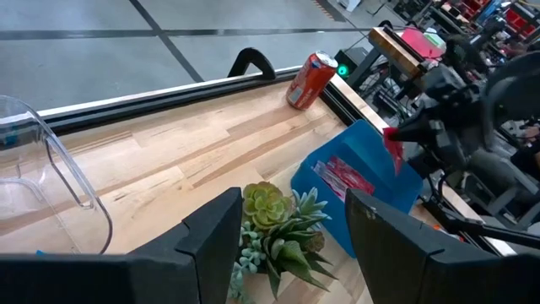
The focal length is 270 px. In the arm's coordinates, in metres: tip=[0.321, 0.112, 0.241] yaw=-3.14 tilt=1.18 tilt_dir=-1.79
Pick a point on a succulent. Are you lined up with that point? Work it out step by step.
Succulent: at (267, 206)
Going straight down, the gripper lands: below the picture
Gap right in the picture: about 0.069 m
Gap up in the picture: about 0.118 m
Picture right, in the arm's axes = (cos(yaw), sin(yaw)) = (cos(-3.14), sin(-3.14)) = (-1.000, -0.002)
Picture up, in the arm's axes = (-sin(yaw), cos(yaw)) = (0.002, -1.000)
Move = gap right * picture right + gap up * picture up = 0.069 * (-1.000, -0.002) + 0.118 * (0.002, -1.000) = (-0.069, -0.118) m
Target = tip + move = (0.321, 0.112) + (-0.069, -0.118) = (0.252, -0.006) m
Distance to move = sqrt((-0.069)^2 + (-0.118)^2) = 0.137 m
Lined up (within 0.02 m)? 0.137 >= 0.02, so no
